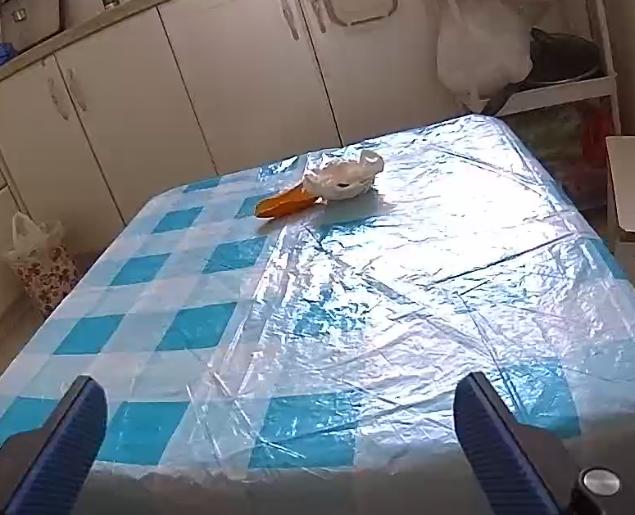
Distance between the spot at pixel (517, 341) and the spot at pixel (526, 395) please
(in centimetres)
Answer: It's about 4.4 centimetres.
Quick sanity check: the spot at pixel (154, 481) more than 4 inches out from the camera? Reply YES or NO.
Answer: YES
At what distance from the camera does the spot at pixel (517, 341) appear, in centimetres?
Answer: Somewhere near 27.4 centimetres.
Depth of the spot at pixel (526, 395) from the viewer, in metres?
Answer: Looks like 0.236 metres.
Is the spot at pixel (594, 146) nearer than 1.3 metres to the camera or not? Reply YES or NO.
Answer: YES
